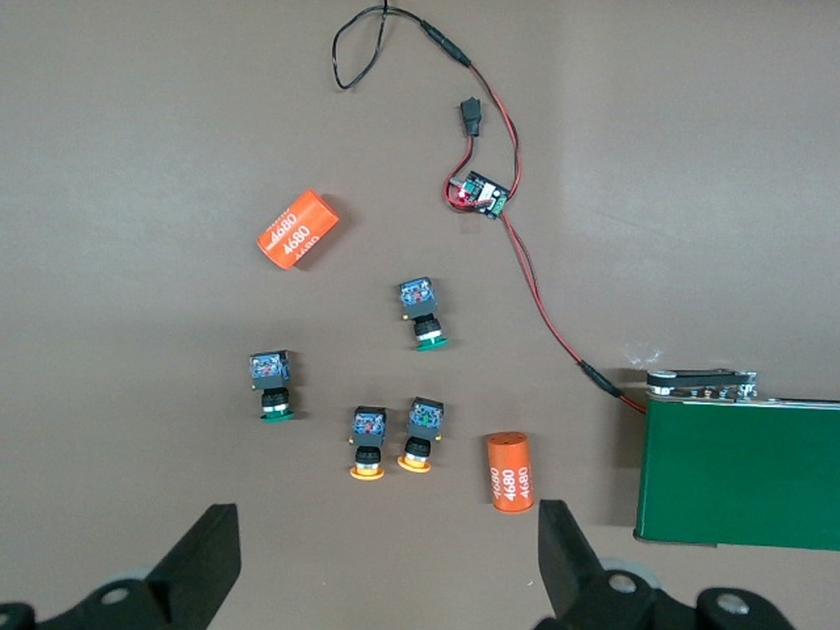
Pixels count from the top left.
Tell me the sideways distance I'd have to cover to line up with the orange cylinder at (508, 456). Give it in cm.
10.1 cm right
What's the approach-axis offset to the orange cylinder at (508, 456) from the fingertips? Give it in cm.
Around 37.9 cm
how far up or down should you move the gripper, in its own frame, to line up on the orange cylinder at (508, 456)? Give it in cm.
11.8 cm down
